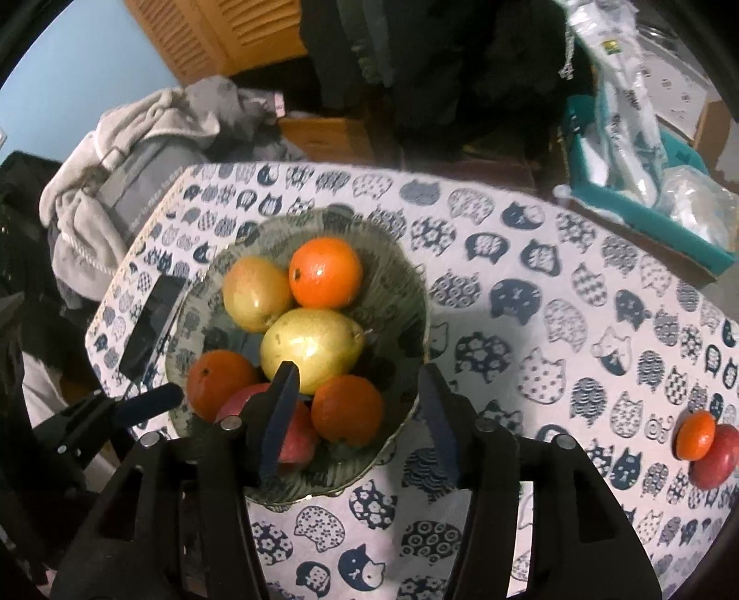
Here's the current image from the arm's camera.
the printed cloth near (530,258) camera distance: 195 millimeters
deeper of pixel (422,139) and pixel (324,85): Pixel (422,139)
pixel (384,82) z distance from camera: 380 millimeters
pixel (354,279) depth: 217 millimeters
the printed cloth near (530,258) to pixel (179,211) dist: 503 millimeters
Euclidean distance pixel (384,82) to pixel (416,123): 95 millimeters
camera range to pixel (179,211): 403 millimeters
